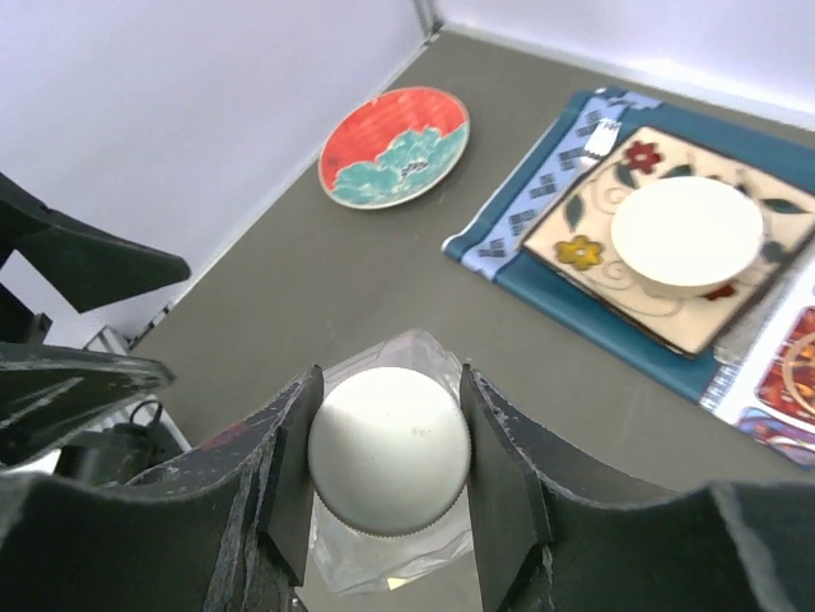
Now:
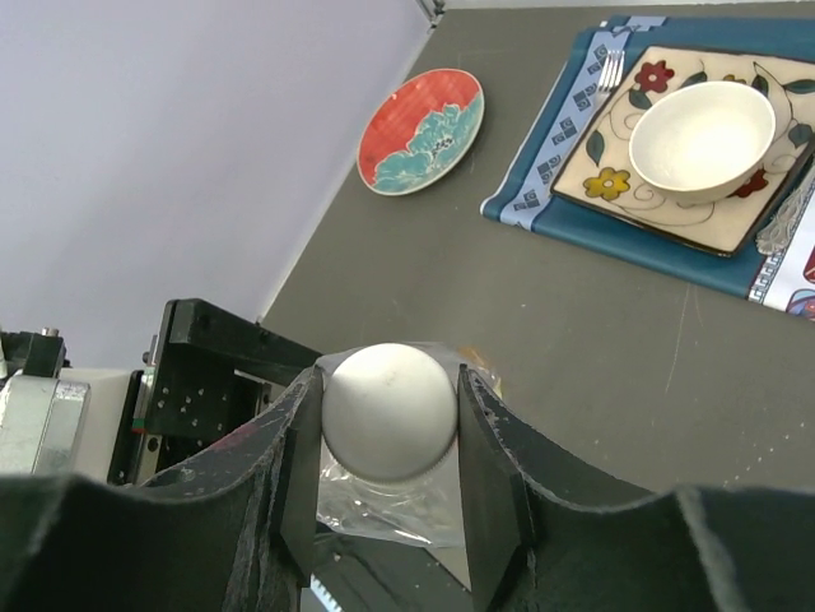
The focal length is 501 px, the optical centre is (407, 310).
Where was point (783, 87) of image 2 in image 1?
[764, 201]
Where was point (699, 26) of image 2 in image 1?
[691, 119]
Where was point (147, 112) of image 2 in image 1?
[85, 41]
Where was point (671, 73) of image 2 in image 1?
[659, 158]
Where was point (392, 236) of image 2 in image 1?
[341, 250]
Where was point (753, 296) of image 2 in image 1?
[705, 404]
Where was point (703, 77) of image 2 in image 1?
[688, 170]
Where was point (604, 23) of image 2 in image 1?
[601, 90]
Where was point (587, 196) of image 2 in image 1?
[557, 260]
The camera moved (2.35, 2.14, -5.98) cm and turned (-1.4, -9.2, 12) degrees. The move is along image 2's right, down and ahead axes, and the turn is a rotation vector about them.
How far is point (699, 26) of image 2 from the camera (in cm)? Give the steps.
Same point in image 1: (691, 119)
Lens distortion: small
Without the rotation = (691, 119) rotated by (1.4, 9.2, -12) degrees = (757, 13)
Shift in x = 757 - 699 = 58 px
Pixels from centre = 757 - 407 = 350 px
Depth = (focal length * move right - pixels from centre * move ahead) / shift = (501 * 2.35 - 350 * (-5.98)) / 58 = (1177.35 - (-2093)) / 58 = 3270.35 / 58 = 56.4 cm
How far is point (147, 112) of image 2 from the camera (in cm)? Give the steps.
Same point in image 1: (85, 41)
Lens distortion: small
Without the rotation = (85, 41) rotated by (1.4, 9.2, -12) degrees = (141, 110)
Shift in x = 141 - 147 = -6 px, too small to triangulate
Estimated depth: about 66.1 cm
